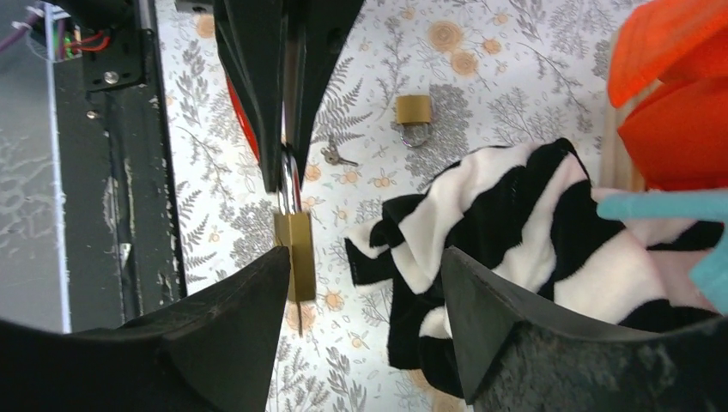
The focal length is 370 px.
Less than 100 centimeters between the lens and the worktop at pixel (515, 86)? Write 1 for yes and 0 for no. 1
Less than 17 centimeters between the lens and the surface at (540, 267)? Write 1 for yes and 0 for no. 0
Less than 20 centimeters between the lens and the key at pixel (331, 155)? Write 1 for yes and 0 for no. 0
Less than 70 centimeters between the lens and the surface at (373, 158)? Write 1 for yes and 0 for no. 1
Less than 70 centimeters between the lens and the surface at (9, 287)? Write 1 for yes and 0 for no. 1
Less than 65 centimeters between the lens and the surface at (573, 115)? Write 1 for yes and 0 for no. 1
